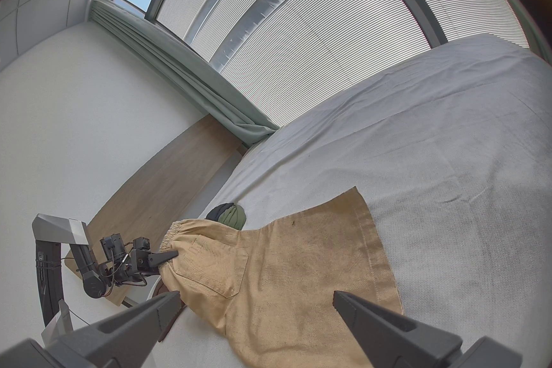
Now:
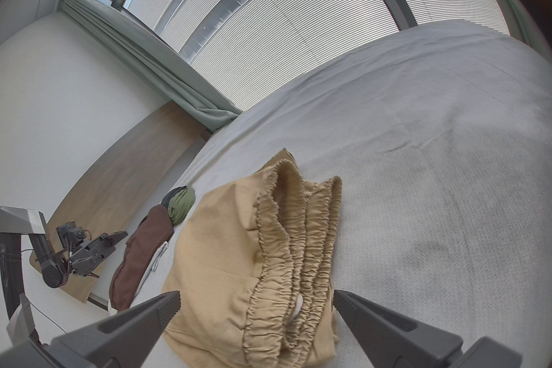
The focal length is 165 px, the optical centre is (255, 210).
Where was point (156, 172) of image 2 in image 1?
[196, 184]
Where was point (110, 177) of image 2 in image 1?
[151, 187]
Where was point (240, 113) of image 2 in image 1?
[277, 128]
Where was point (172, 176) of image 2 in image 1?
[210, 188]
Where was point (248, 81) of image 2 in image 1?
[285, 97]
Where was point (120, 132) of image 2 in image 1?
[160, 143]
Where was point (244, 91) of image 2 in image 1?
[279, 106]
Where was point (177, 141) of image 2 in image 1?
[215, 154]
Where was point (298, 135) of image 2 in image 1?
[357, 169]
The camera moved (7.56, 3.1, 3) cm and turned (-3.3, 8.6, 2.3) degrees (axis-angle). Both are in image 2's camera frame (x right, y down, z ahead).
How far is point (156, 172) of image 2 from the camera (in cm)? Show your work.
Match in image 1: (196, 184)
Lens distortion: too large to triangulate
Estimated depth ≈ 96.3 cm
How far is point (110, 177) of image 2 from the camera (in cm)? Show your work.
Match in image 1: (151, 187)
Lens distortion: too large to triangulate
Estimated depth ≈ 75.3 cm
